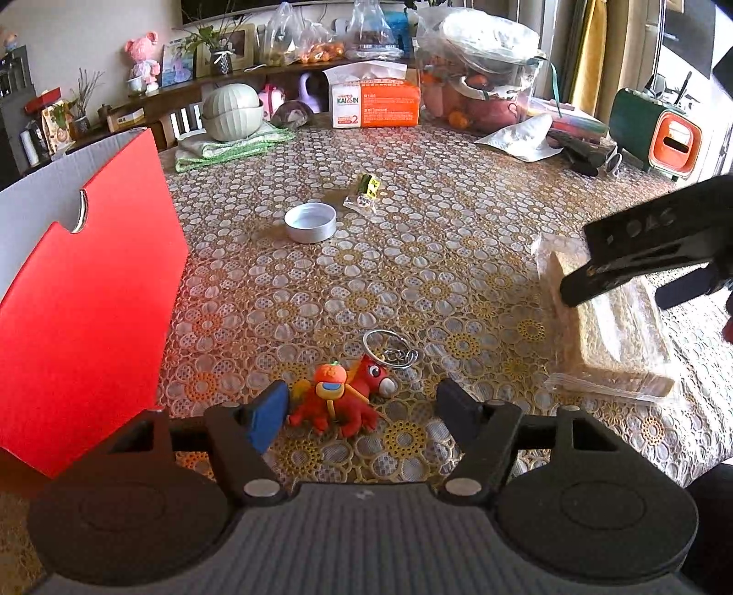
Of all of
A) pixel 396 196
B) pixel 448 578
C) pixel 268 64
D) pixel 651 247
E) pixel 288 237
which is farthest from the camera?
pixel 268 64

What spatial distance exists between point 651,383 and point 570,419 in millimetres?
125

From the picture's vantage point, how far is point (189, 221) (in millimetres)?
287

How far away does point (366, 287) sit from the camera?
22.1 cm

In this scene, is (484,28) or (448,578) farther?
(484,28)

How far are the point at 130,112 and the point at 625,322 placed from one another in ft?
6.688

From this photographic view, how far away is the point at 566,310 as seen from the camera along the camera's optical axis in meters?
0.180

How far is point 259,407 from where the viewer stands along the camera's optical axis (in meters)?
0.107

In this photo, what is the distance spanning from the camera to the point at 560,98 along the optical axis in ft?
4.038

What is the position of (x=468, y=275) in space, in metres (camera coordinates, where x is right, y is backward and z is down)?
(0.073, -0.229, -0.021)

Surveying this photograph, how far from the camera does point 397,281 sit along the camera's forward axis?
0.737 feet

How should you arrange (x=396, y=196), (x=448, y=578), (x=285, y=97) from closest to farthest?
(x=448, y=578) → (x=396, y=196) → (x=285, y=97)

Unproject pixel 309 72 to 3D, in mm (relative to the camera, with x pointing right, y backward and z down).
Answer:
(-251, -1316, -1083)

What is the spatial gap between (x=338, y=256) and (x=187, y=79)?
1.890 metres

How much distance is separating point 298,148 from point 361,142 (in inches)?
3.24

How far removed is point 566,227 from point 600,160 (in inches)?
8.02

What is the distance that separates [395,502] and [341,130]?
1.645 ft

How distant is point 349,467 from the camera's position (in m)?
0.139

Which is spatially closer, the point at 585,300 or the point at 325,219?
the point at 585,300

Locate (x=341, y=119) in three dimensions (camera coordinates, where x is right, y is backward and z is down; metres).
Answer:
(-0.032, -0.447, -0.269)

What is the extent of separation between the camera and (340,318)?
201 millimetres

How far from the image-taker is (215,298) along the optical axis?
0.214 meters

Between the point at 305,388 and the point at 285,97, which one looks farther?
the point at 285,97
